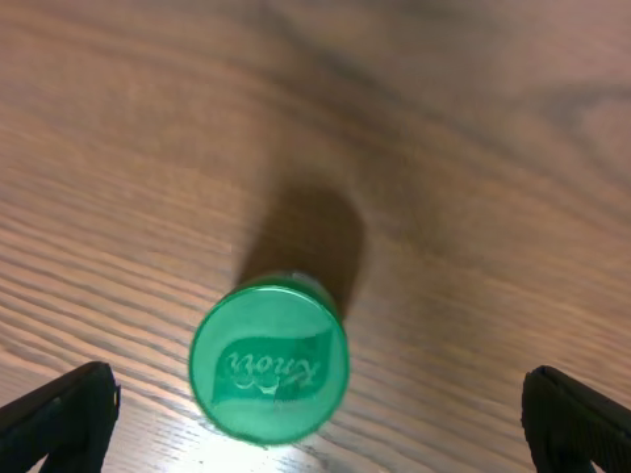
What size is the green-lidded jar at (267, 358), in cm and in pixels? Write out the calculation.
Real span ≈ 6.8 cm
Edge pixels: (244, 284), (293, 441)
Span in pixels = √((293 - 244)² + (441 - 284)²) = 164 px
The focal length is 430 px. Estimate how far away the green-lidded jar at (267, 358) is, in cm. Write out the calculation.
Distance from the camera = focal length × real span / span in pixels = 430 × 6.8 / 164 = 17.8 cm
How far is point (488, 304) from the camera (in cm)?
26.1
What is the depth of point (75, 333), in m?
0.256
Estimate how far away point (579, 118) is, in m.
0.264
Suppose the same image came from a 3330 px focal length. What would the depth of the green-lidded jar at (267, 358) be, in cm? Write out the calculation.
Distance from the camera = focal length × real span / span in pixels = 3330 × 6.8 / 164 = 138.1 cm
